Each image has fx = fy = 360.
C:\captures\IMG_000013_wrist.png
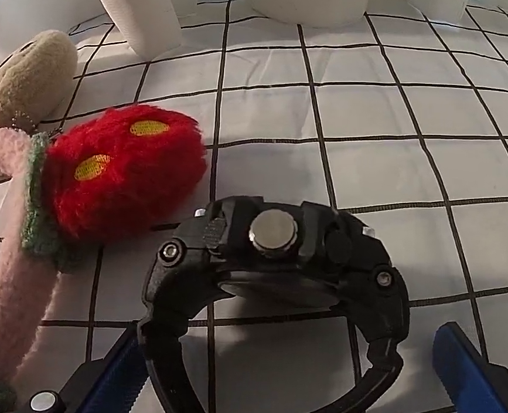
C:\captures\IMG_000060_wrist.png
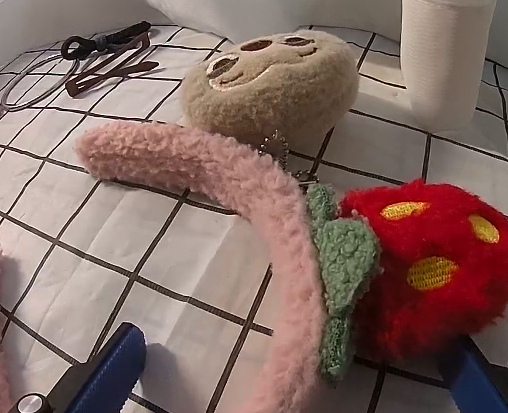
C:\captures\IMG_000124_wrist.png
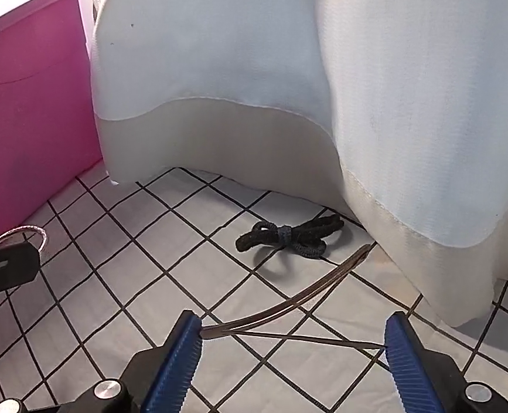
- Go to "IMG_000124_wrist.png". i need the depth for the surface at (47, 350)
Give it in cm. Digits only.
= 20.7
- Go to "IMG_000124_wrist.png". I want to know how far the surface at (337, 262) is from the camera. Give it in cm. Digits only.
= 22.6
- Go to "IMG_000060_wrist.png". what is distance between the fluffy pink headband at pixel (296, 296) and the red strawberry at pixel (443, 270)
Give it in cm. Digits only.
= 3.9
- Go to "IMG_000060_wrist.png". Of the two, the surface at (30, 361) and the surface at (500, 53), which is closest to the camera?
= surface at (30, 361)
